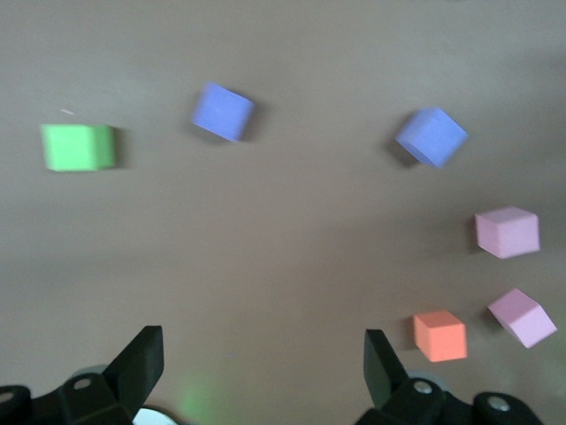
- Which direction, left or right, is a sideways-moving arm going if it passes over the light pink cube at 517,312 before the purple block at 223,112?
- Left.
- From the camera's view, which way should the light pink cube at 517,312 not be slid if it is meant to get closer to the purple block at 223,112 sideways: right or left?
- Right.
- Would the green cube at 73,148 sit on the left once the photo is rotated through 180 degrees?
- No.
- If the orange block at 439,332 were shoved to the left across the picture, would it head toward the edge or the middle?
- The middle.
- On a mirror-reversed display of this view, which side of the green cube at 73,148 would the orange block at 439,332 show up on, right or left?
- Left.
